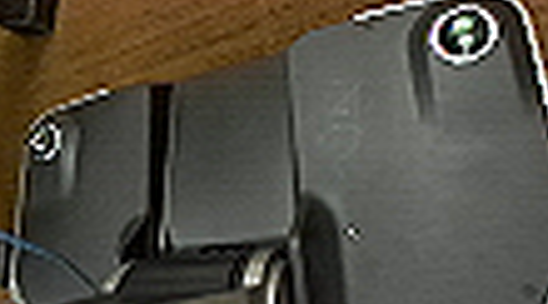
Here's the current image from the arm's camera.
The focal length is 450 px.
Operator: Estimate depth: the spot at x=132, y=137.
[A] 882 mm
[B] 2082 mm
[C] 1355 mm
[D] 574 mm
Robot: D
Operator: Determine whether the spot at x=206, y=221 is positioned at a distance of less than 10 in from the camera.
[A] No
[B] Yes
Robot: A
